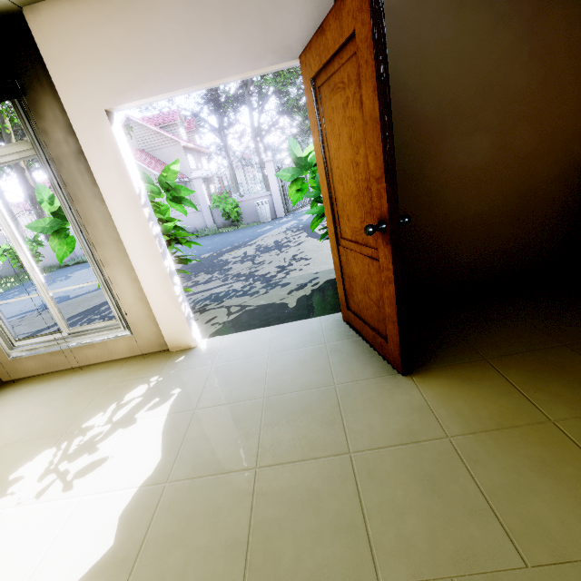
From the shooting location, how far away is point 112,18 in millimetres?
1967

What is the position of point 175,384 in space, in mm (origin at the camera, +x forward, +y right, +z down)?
(2396, -947, 775)

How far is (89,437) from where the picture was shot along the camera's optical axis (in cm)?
204

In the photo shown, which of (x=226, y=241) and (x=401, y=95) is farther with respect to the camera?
(x=226, y=241)

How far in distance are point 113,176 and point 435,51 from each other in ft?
8.51

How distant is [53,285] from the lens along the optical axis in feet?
32.3

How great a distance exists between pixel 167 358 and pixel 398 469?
2260 millimetres

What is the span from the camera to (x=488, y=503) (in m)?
1.17

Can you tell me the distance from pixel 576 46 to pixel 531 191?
3.21 ft

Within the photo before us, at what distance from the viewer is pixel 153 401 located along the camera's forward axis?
7.38ft

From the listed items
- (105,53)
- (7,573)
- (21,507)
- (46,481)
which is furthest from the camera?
(105,53)

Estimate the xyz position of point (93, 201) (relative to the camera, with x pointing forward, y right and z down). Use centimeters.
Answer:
(244, -166, -74)

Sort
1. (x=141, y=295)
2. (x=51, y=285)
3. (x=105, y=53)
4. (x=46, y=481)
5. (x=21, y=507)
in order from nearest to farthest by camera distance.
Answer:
(x=21, y=507) < (x=46, y=481) < (x=105, y=53) < (x=141, y=295) < (x=51, y=285)

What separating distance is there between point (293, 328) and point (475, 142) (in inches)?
85.6

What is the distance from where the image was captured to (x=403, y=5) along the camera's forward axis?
78.2 inches

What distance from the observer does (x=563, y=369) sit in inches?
66.9

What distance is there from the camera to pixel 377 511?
123cm

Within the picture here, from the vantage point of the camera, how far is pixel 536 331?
205 cm

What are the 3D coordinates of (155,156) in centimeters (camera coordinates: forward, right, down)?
(2788, -1294, -1285)

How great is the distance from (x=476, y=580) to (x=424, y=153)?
2.51m

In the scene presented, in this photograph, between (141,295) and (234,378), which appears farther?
(141,295)

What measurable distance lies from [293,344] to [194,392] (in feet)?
2.92

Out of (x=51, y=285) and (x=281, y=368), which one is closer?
(x=281, y=368)
